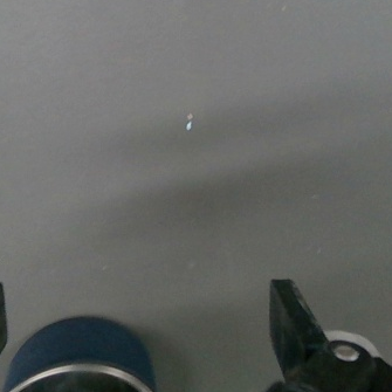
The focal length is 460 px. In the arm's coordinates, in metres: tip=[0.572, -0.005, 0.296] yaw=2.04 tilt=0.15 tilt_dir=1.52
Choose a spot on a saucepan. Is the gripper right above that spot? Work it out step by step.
Saucepan: pixel (70, 373)
Where the gripper would land: (118, 153)
Gap right in the image: about -0.053 m
Gap up in the image: about -0.191 m
Image right, in the arm's axes = (cos(yaw), sin(yaw)) = (cos(2.04), sin(2.04)) = (-0.452, 0.892)
Image up, in the arm's axes = (-sin(yaw), cos(yaw)) = (-0.892, -0.452)
Move = gap right * image right + gap up * image up = -0.053 * (-0.452, 0.892) + (-0.191) * (-0.892, -0.452) = (0.194, 0.039) m
Goal = tip + move = (0.572, -0.005) + (0.194, 0.039) = (0.766, 0.034) m
Distance to move = sqrt(0.194^2 + 0.039^2) = 0.198 m
Lined up (within 0.02 m)? 0.198 >= 0.02, so no
